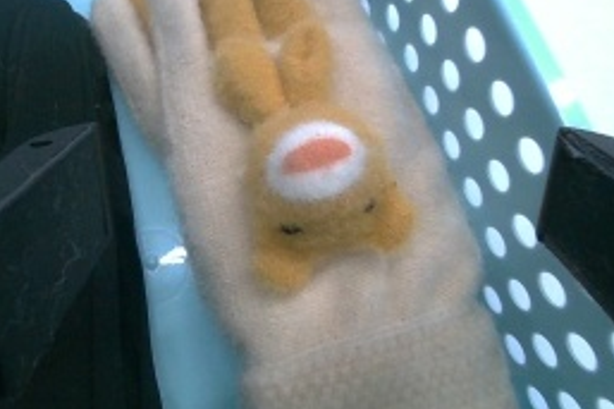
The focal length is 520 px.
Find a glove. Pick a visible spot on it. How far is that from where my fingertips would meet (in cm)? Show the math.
Where the fingertips would meet: pixel (338, 174), depth ~ 11.2 cm
Glove: pixel (366, 340), depth ~ 12.7 cm
Forward = object depth - fingertip depth = 12.7 - 11.2 = 1.5 cm
Right of the fingertips ~ 0.8 cm
Down from the fingertips ~ 4.1 cm
Straight-line distance = sqrt(forward**2 + right**2 + down**2) = sqrt(1.5**2 + 0.8**2 + 4.1**2) = 4.4 cm
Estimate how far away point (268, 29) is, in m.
0.160
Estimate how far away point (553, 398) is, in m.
0.134
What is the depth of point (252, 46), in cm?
15.2
